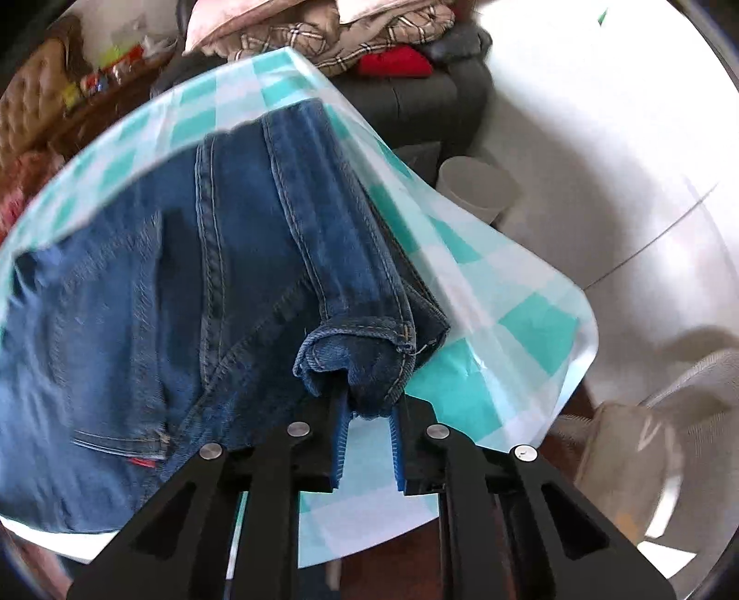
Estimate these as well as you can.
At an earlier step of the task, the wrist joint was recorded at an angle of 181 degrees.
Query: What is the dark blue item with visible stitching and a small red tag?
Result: A denim garment
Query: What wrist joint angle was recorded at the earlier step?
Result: The recorded wrist joint angle was 181 degrees.
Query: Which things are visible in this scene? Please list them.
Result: Black gripper fingers, denim garment, checkered cloth, piled fabrics, pale round container
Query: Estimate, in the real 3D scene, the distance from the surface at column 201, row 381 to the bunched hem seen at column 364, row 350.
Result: 82 mm
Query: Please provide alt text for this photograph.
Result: A two-fingered gripper holds the bunched edge of a dark blue denim garment on a checkered surface.
